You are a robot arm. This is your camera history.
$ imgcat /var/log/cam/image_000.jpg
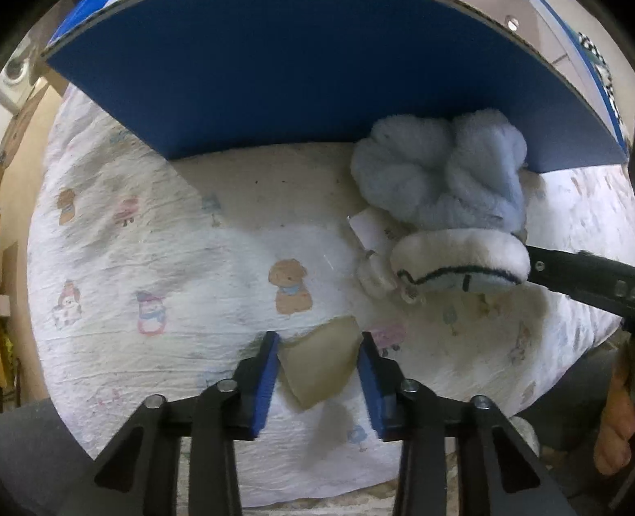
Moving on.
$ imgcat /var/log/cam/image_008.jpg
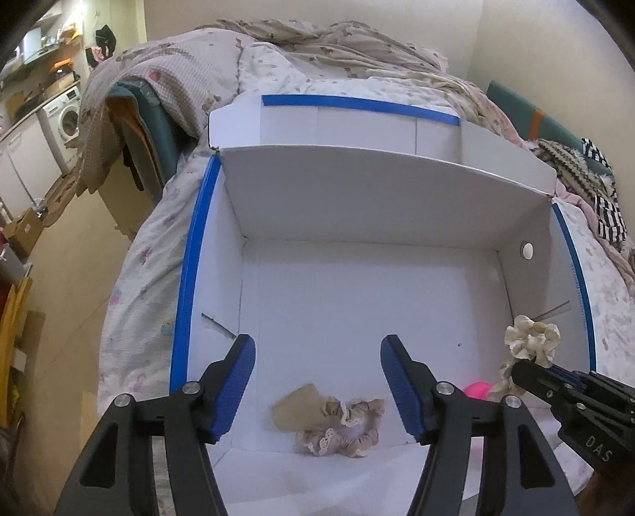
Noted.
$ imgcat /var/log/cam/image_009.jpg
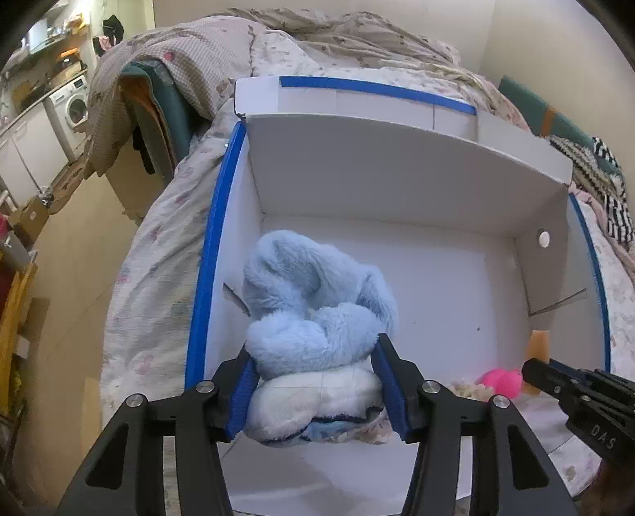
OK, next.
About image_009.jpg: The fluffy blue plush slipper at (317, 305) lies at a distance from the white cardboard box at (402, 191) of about 15.2 centimetres.
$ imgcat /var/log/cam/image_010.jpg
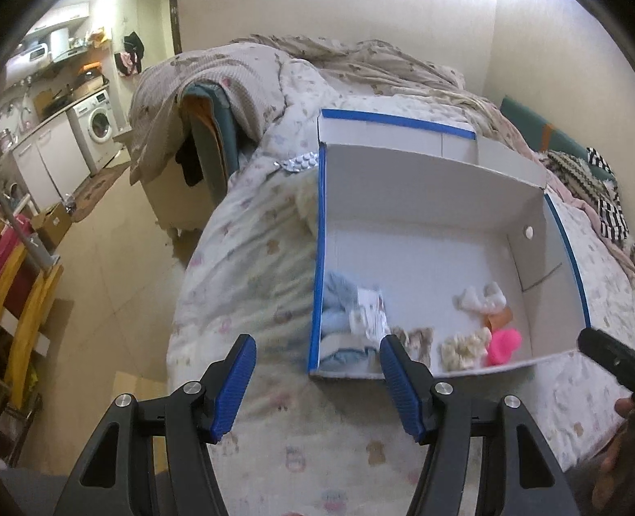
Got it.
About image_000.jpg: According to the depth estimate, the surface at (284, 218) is 12.9 centimetres from the camera.
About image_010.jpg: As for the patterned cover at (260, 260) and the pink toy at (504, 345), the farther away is the patterned cover.
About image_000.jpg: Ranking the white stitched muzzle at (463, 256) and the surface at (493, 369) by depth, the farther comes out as the surface at (493, 369).
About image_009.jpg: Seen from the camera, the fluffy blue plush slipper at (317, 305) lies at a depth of 11.5 centimetres.
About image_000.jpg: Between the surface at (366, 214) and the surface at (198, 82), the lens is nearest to the surface at (198, 82).
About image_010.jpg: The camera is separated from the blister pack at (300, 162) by 53.3 centimetres.
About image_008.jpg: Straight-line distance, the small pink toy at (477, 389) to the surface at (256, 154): 28.7 centimetres.
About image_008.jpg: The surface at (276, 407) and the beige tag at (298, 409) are 1.8 centimetres apart.
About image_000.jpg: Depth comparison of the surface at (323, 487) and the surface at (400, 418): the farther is the surface at (323, 487).
